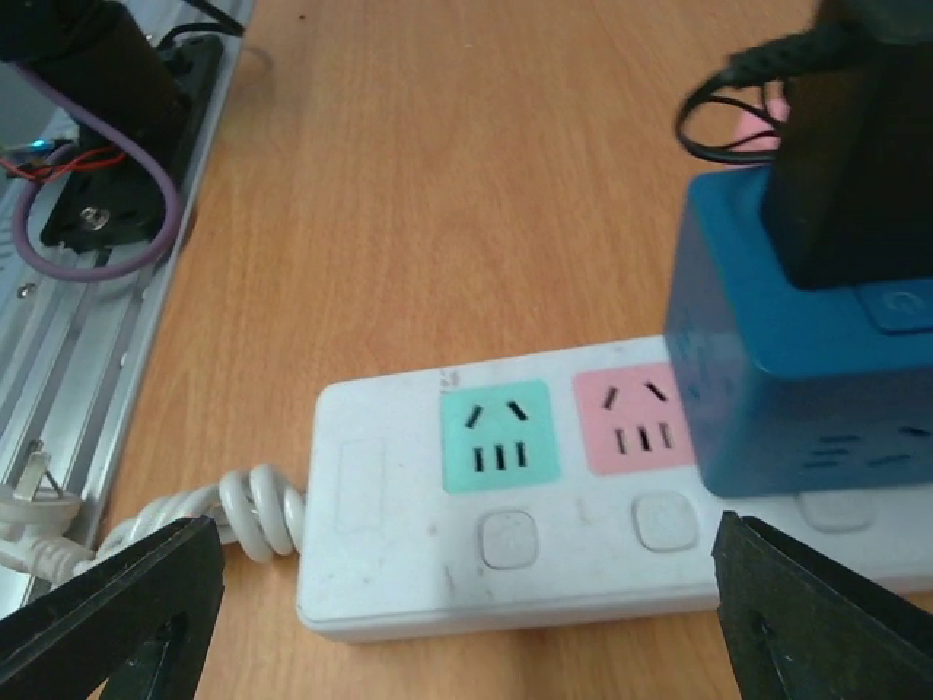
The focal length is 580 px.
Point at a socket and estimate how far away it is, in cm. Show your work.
Position in the image: (500, 445)
Endpoints: (443, 444), (553, 430)
Span in the image = sqrt((553 - 443)^2 + (444 - 430)^2) = 111 px
Real span ≈ 3.3 cm
Distance from the camera = focal length * real span / span in the image = 580 * 3.3 / 111 = 17.2 cm
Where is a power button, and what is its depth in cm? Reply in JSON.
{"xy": [898, 306], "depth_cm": 10.5}
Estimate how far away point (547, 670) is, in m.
0.162
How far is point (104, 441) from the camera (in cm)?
23.7
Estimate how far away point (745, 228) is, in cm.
12.3
